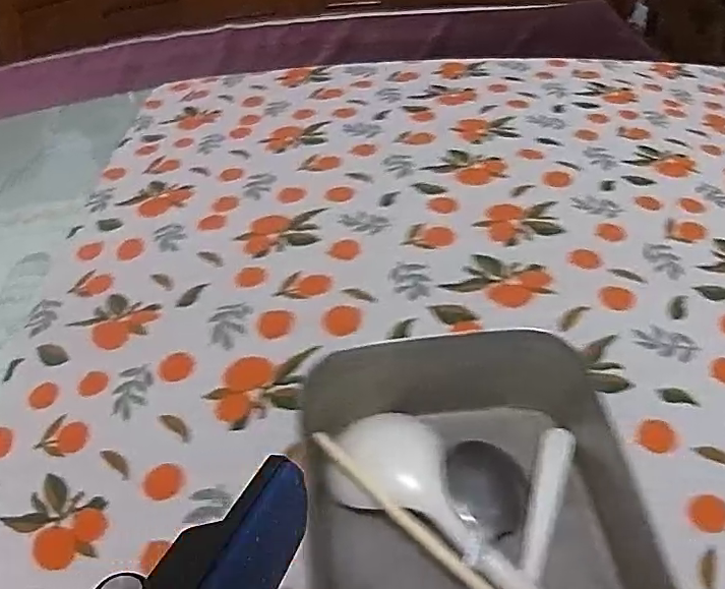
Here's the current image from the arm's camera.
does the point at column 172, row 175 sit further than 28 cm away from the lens Yes.
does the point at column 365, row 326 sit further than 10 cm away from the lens Yes.
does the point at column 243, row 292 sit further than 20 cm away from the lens Yes.
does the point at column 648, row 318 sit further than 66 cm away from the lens No.
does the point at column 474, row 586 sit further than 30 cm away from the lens No.
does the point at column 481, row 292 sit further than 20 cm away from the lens Yes.
